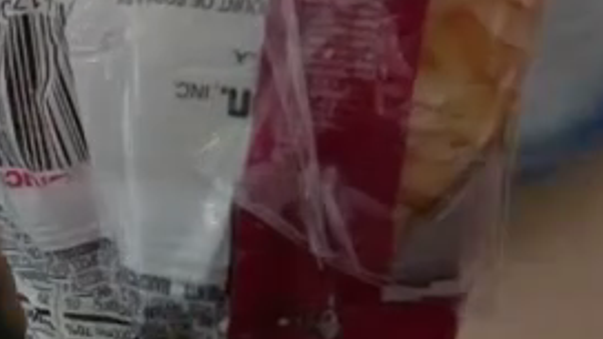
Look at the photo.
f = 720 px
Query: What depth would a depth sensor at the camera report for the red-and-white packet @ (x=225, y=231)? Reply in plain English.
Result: 0.077 meters from the camera.
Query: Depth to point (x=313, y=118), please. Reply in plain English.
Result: Around 0.072 meters.
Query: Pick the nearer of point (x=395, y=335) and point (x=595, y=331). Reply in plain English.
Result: Pretty sure it's point (x=395, y=335).
